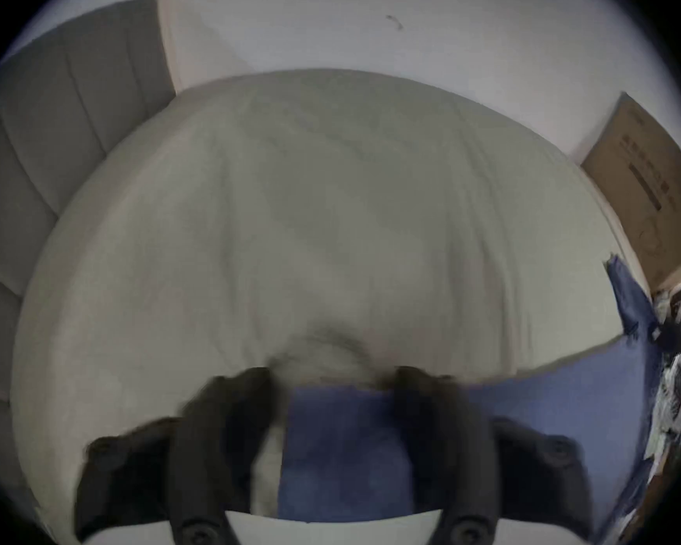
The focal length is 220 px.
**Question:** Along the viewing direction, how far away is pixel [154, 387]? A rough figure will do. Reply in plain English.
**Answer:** The estimated depth of pixel [154, 387] from the camera is 79mm.

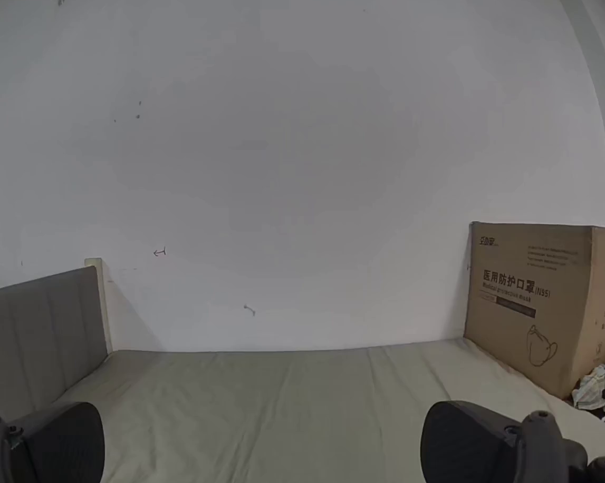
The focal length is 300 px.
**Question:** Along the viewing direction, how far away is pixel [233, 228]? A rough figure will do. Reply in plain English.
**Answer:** The estimated depth of pixel [233, 228] from the camera is 1039mm.

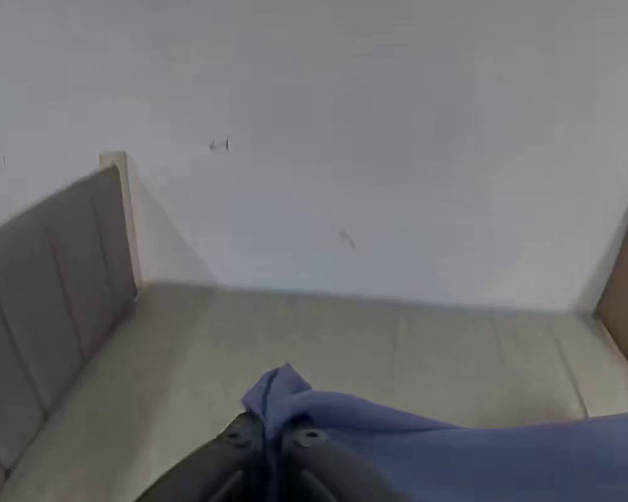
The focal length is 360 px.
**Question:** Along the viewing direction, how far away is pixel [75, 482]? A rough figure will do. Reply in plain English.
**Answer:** The estimated depth of pixel [75, 482] from the camera is 403mm.

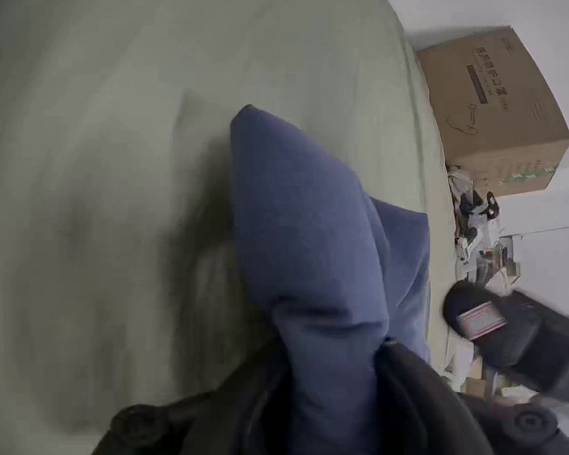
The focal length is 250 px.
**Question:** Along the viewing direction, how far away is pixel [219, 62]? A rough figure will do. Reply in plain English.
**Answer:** The estimated depth of pixel [219, 62] from the camera is 91mm.

